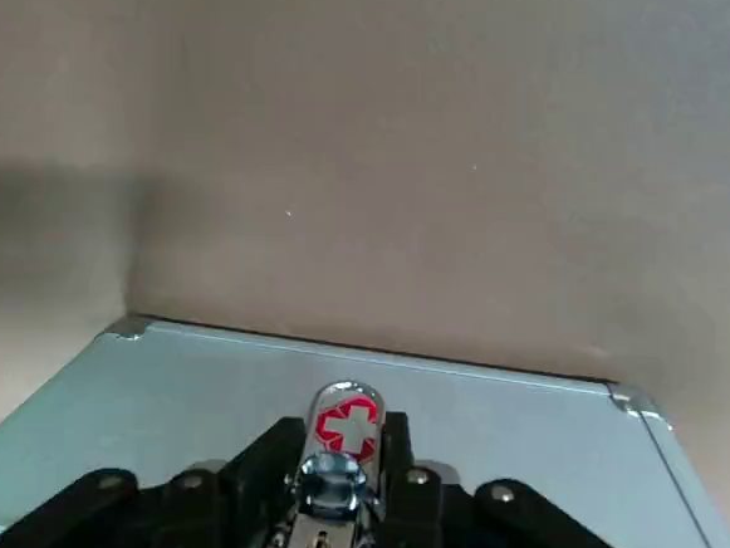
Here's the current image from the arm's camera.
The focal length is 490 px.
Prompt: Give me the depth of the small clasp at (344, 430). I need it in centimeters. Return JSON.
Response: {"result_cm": 16.4}

